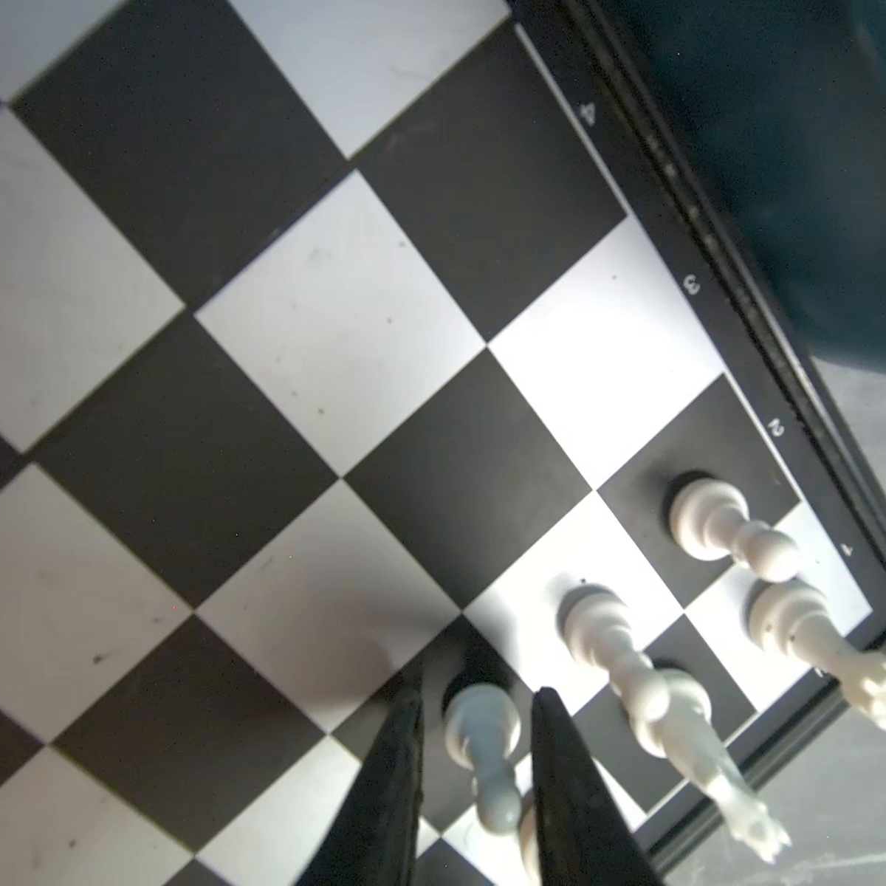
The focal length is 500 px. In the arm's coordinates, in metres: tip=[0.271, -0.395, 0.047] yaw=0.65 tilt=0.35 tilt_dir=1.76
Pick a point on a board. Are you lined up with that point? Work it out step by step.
Board: at (599, 359)
Going straight down, the gripper lands at: (475, 716)
Gap right in the picture ≈ 0.026 m
Gap up in the picture ≈ 0.063 m
Picture right, in the arm's axes = (cos(yaw), sin(yaw)) = (cos(0.65), sin(0.65)) = (0.796, 0.605)
Picture up, in the arm's axes = (-sin(yaw), cos(yaw)) = (-0.605, 0.796)
Move = gap right × picture right + gap up × picture up = 0.026 × (0.796, 0.605) + 0.063 × (-0.605, 0.796) = (-0.017, 0.066) m
Target = tip + move = (0.271, -0.395) + (-0.017, 0.066) = (0.254, -0.329) m
Distance to move = √((-0.017)² + 0.066²) = 0.068 m
Lined up (within 0.02 m)? 0.068 ≥ 0.02, so no
